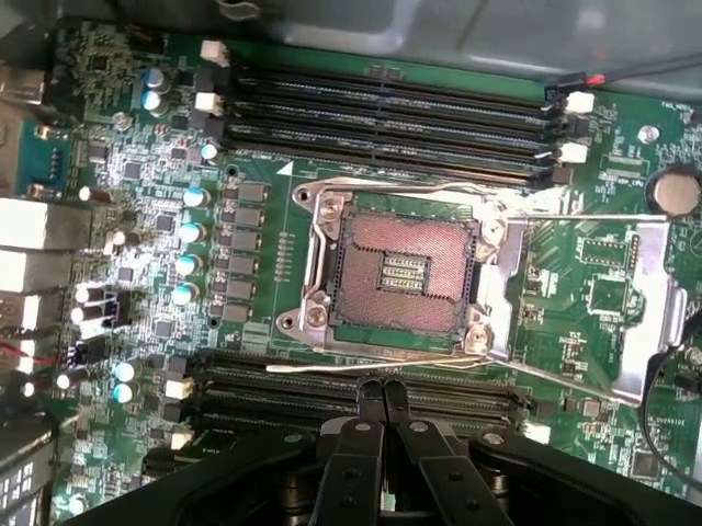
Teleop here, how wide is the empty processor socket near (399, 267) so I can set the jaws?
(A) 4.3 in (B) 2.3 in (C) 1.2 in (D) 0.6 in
B
